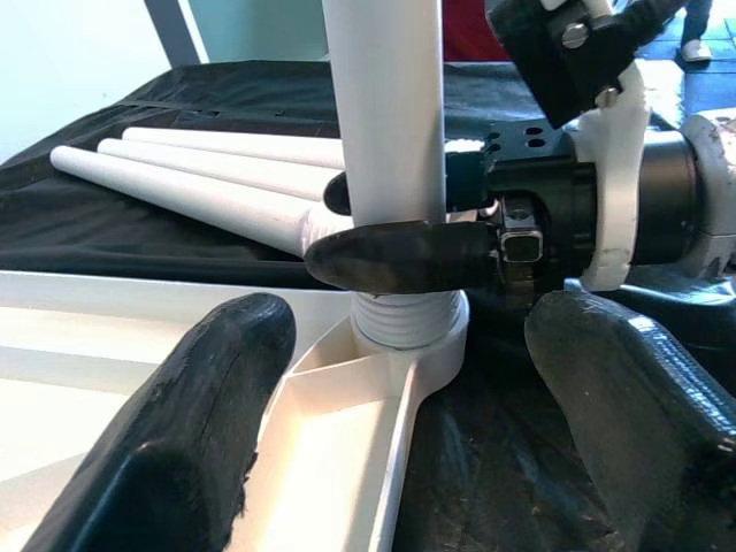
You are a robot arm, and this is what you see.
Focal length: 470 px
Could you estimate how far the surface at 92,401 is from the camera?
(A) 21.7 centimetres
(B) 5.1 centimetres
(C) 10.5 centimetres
(A)

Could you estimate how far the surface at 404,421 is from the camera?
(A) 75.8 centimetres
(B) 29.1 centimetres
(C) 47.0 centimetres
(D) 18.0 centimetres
(D)

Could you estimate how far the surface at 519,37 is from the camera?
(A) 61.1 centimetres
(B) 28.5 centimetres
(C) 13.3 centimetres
(C)

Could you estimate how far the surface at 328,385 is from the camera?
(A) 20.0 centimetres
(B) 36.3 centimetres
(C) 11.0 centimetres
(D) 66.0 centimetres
(A)

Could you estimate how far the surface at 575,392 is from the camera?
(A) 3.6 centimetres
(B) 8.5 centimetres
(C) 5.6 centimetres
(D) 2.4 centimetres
(B)

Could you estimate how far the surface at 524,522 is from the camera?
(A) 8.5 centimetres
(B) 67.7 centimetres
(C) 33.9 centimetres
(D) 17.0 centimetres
(D)

